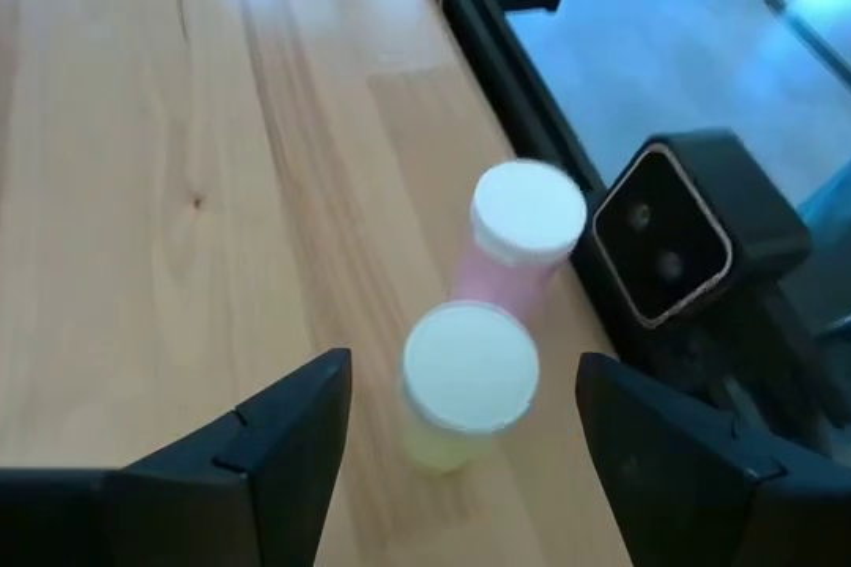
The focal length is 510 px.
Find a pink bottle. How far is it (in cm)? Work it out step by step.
Pixel: (530, 207)
Edge pixels: (471, 222), (569, 253)
Size in pixels = sqrt((569 - 471)^2 + (253 - 222)^2) = 103 px
Physical size ≈ 2.3 cm
Depth = focal length * physical size / size in pixels = 510 * 2.3 / 103 = 11.4 cm
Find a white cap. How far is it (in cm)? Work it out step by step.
Pixel: (470, 356)
Edge pixels: (402, 367), (538, 367)
Size in pixels = 538 - 402 = 136 px
Physical size ≈ 2.6 cm
Depth = focal length * physical size / size in pixels = 510 * 2.6 / 136 = 9.8 cm
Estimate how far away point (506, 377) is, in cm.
9.6
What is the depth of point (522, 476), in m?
0.149
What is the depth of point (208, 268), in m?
0.173
